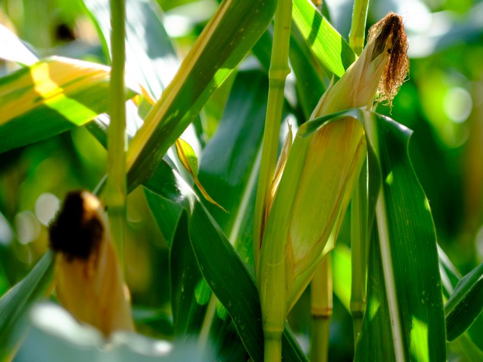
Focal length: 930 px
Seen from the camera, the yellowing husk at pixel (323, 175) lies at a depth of 754 millimetres.
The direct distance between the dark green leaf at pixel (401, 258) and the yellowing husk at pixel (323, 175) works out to 91 millimetres.
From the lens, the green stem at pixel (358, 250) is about 819 millimetres away.
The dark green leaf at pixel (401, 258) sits 744 millimetres from the camera.
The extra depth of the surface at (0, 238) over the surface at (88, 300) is 675 millimetres.
